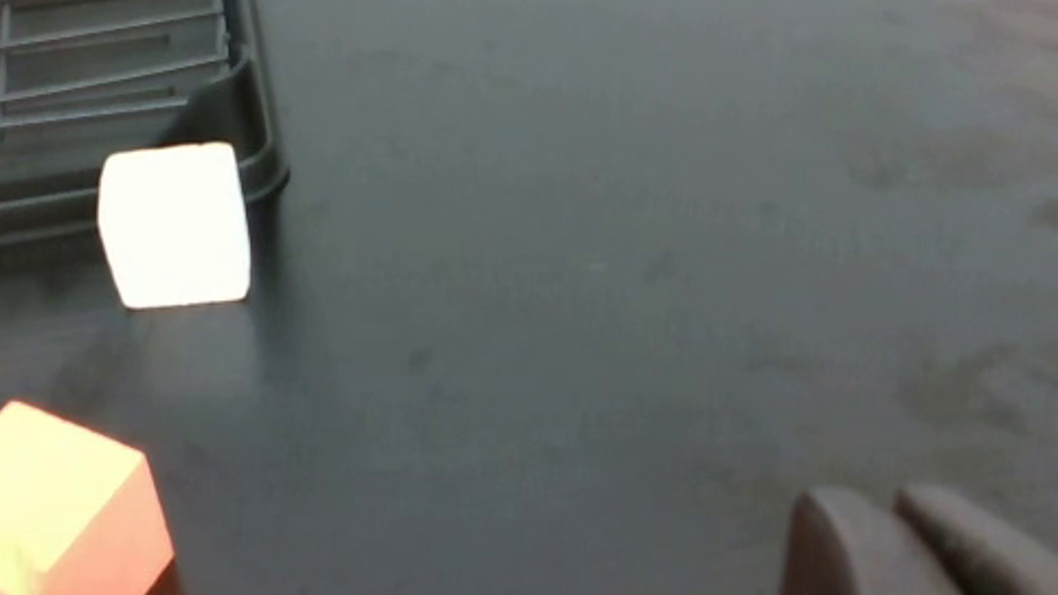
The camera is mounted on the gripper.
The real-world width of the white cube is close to 4.0 cm.
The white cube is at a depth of 37.1 cm.
